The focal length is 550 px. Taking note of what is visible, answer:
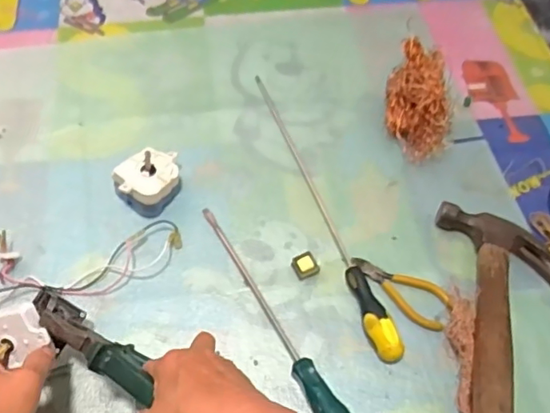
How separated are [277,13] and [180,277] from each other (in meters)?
0.412

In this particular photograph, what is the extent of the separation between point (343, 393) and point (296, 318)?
0.081 metres

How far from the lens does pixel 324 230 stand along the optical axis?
1.947 feet

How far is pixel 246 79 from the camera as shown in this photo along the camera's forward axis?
0.703 metres

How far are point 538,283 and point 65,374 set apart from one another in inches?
18.63

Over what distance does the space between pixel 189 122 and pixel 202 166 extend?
0.068 m

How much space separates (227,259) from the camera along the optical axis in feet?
1.874

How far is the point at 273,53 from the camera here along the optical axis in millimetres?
729

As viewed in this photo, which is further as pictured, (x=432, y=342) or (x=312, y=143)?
(x=312, y=143)

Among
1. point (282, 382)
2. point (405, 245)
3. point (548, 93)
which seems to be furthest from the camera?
point (548, 93)

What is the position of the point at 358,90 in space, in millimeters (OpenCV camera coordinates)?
(105, -147, 702)

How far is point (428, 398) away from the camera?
0.506 meters

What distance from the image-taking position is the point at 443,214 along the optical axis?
590 millimetres

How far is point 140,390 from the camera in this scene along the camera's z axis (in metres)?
0.398

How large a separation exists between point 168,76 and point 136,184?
18.8cm

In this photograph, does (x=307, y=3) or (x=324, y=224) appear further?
(x=307, y=3)

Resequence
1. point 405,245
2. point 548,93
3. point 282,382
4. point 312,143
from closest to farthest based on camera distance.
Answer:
1. point 282,382
2. point 405,245
3. point 312,143
4. point 548,93

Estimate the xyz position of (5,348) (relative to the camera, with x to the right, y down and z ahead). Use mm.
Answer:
(-227, 120, 454)

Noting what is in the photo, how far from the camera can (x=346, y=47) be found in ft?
2.428

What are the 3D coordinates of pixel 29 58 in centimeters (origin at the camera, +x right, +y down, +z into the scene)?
(-32.5, -19.5, 71.4)

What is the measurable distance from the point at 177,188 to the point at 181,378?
0.290 m

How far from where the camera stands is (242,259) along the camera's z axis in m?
0.571
